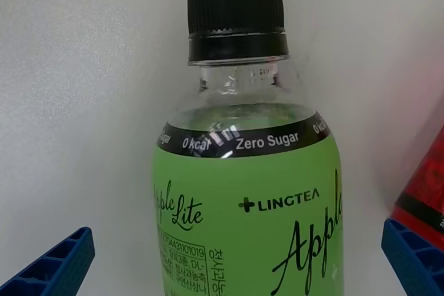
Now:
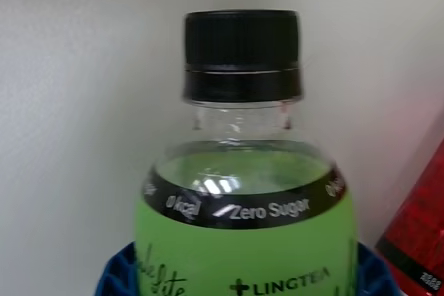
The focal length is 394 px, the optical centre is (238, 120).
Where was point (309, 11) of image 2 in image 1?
out of view
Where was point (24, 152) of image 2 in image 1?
[62, 112]
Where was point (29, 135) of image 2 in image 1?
[66, 95]
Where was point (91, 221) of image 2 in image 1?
[124, 178]
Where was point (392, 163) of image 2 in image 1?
[409, 123]
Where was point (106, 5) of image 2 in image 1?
out of view
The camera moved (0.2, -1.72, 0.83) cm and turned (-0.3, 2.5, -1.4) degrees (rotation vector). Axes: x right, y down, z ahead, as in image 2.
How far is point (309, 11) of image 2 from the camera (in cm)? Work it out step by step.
Same point in image 1: out of view, so can't triangulate
Estimated depth ≈ 15.5 cm
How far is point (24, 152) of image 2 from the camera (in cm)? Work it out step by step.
Same point in image 1: (62, 112)
Lens distortion: small
Corrected for the turn = (62, 112) rotated by (0.3, -2.5, 1.4) degrees = (41, 105)
Shift in y = 105 - 152 = -47 px
Pixels from centre = 105 - 120 = -15 px
Depth = (focal length * move down - pixels from centre * move ahead) / shift = (394 * (-1.72) - (-15) * 0.83) / (-47) = (-677.68 - (-12.45)) / (-47) = -665.23 / (-47) = 14.2 cm
